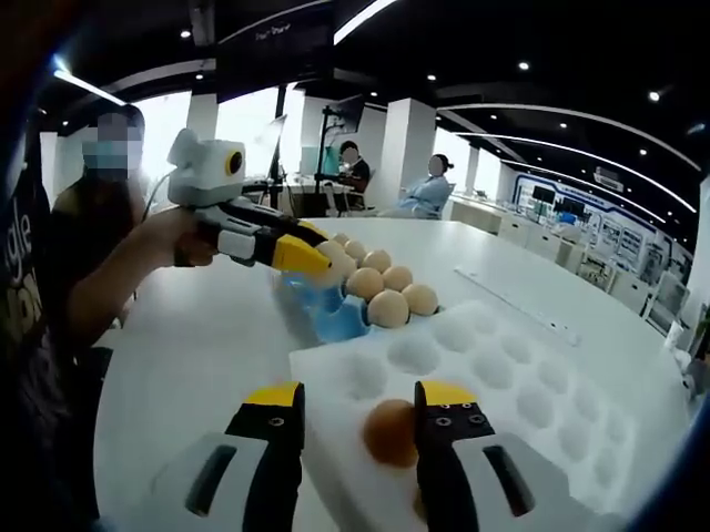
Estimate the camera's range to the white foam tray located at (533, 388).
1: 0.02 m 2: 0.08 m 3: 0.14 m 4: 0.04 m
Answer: 3
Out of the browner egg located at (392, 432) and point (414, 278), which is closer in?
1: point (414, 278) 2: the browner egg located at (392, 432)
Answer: 2
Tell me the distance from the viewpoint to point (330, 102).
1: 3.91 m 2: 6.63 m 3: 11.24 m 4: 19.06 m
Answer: 1
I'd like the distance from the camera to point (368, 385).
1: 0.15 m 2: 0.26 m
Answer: 1
